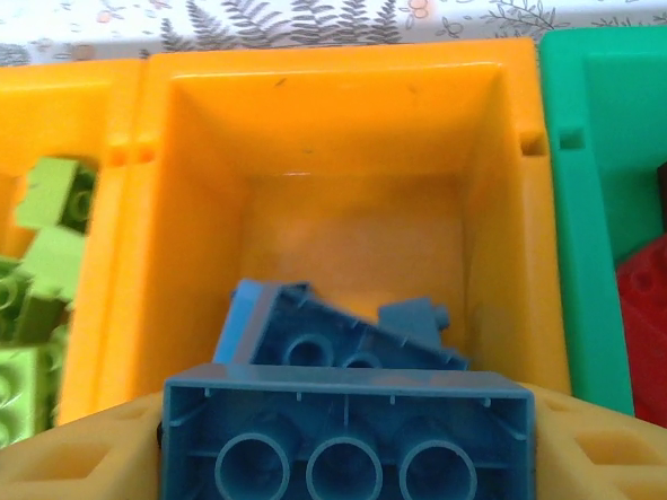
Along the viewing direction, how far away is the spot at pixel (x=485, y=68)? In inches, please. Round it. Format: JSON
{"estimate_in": 5}

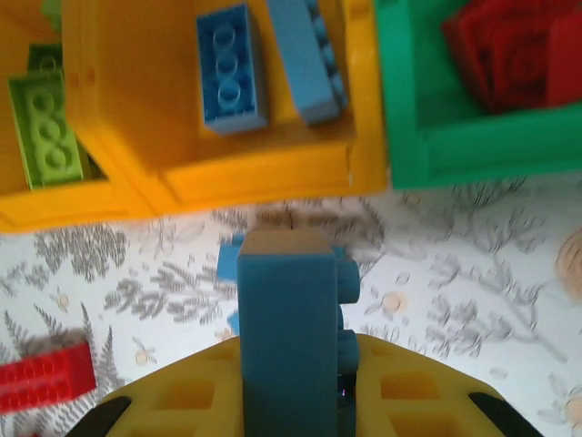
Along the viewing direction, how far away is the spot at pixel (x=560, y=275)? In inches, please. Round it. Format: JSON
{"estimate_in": 6}

